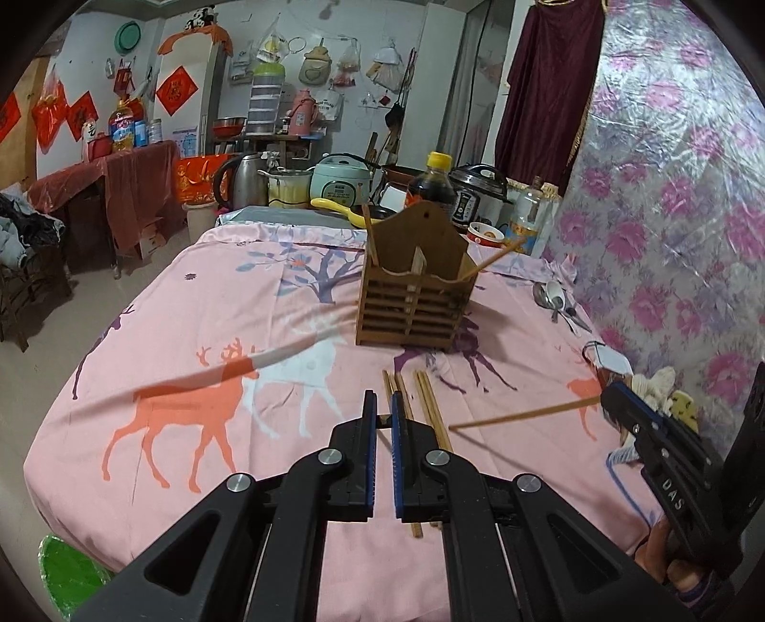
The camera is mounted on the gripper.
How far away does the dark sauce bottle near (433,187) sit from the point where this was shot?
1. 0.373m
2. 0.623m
1. 0.373m
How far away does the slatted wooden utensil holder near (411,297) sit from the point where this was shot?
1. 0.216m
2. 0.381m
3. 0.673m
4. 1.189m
2. 0.381m
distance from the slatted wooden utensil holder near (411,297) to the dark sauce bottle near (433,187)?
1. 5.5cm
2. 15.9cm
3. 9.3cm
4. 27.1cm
2. 15.9cm
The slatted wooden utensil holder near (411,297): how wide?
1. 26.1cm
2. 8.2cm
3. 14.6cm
3. 14.6cm
